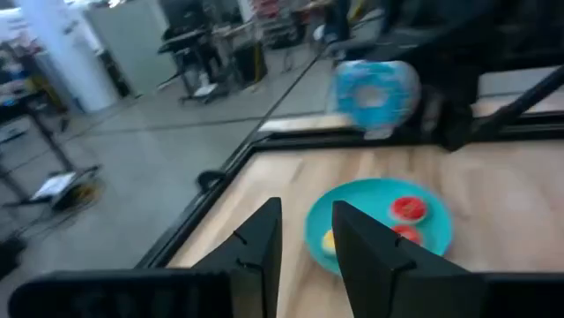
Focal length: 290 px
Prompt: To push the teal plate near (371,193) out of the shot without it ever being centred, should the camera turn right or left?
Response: left

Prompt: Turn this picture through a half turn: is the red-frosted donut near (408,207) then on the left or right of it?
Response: left

